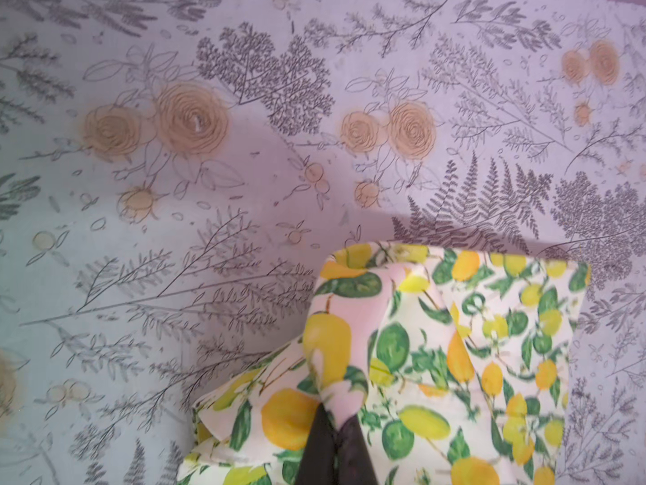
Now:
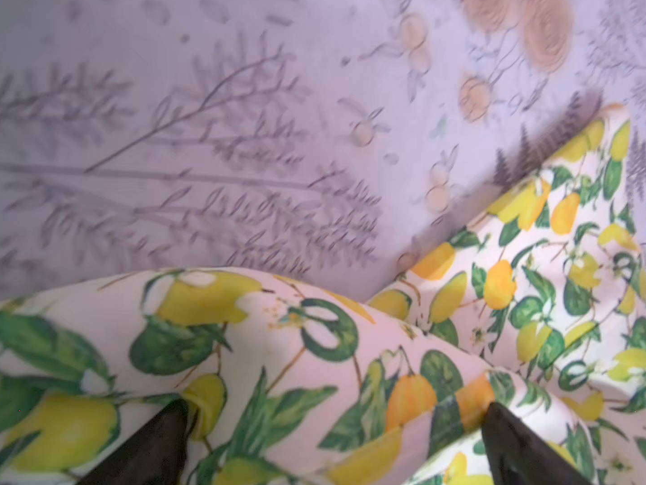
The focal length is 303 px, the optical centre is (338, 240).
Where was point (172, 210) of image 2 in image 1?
[197, 305]
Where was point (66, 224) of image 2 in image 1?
[152, 322]
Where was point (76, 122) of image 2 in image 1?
[151, 276]
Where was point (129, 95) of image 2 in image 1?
[171, 257]
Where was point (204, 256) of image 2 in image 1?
[217, 324]
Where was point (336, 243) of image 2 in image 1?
[290, 302]
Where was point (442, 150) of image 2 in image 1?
[350, 231]
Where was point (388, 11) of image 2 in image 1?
[296, 167]
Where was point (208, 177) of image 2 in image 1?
[212, 284]
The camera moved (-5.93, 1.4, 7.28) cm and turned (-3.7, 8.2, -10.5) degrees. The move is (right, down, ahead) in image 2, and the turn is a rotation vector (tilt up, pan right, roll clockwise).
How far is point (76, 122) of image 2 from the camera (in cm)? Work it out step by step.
In image 1: (151, 276)
Lens distortion: small, but non-square pixels can throw off triangulation
Depth by eye ≈ 7.3 cm
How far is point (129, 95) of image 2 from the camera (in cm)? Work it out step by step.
In image 1: (171, 257)
Lens distortion: small, but non-square pixels can throw off triangulation
Depth by eye ≈ 7.7 cm
